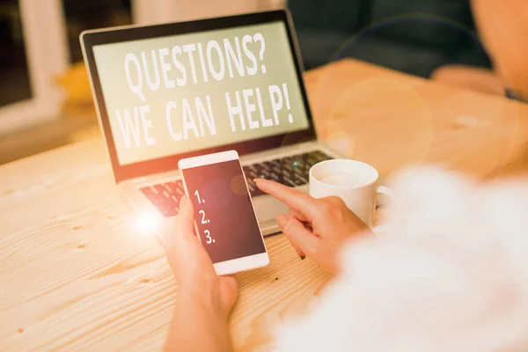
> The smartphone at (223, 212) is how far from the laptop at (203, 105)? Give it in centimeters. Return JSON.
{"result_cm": 23.8}
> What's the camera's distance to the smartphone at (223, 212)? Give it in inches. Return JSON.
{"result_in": 32.9}
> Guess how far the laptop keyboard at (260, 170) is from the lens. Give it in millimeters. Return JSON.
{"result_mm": 999}
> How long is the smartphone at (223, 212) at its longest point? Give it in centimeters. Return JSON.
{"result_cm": 13.2}
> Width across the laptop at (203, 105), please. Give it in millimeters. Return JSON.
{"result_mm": 340}
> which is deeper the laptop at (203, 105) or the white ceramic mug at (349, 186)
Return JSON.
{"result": "laptop"}
